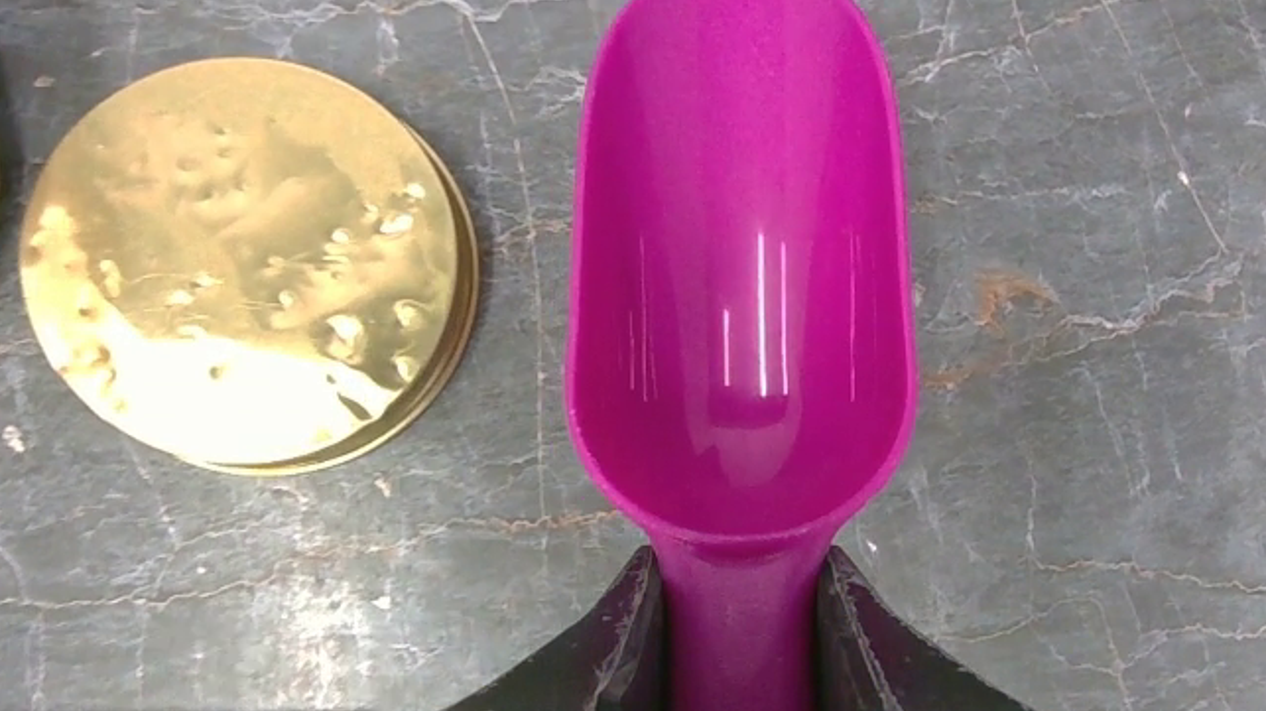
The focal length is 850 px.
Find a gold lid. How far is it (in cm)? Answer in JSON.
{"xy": [251, 253], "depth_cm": 16.5}
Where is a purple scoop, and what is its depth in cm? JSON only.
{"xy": [743, 377], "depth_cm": 15.9}
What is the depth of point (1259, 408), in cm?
20.0
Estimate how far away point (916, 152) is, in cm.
19.5
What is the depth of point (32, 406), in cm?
17.1
